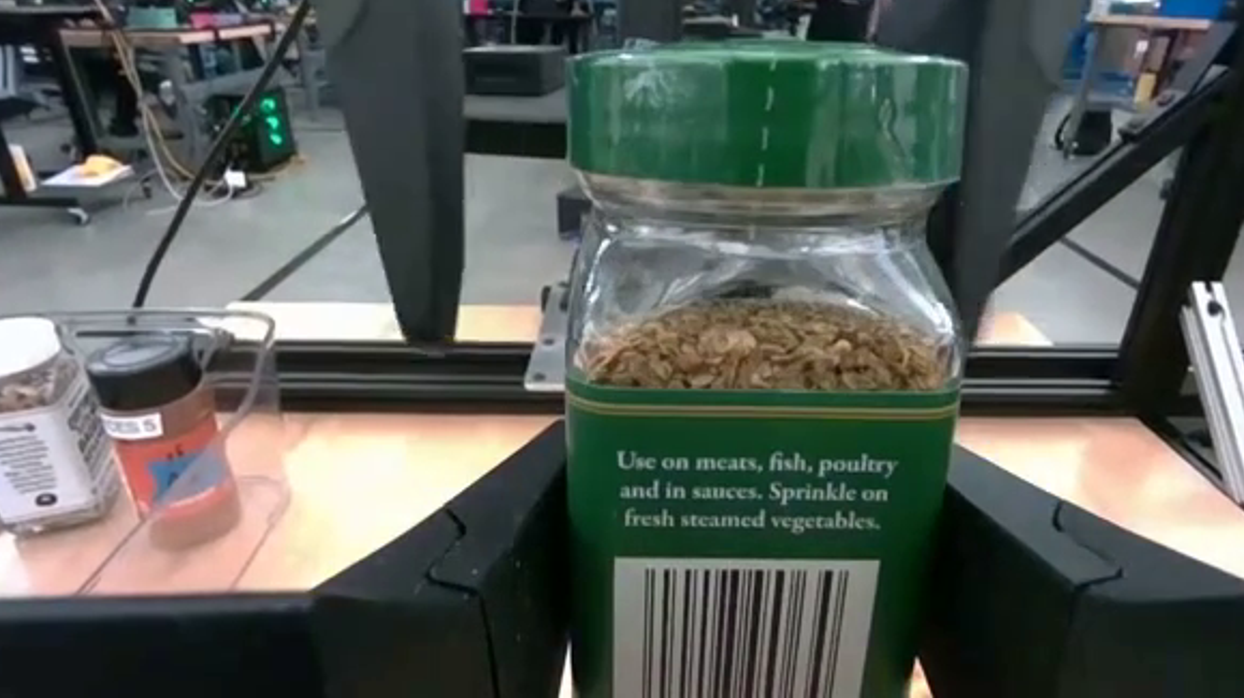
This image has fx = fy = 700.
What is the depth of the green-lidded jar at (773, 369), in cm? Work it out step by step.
Physical size: about 4.1 cm
Edge pixels: (568, 369), (959, 369)
Apparent size = 959 - 568 = 391 px
Depth = focal length * physical size / apparent size = 700 * 4.1 / 391 = 7.3 cm
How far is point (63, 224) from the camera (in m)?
3.247
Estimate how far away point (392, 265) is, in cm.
8.6
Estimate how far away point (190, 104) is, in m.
3.752
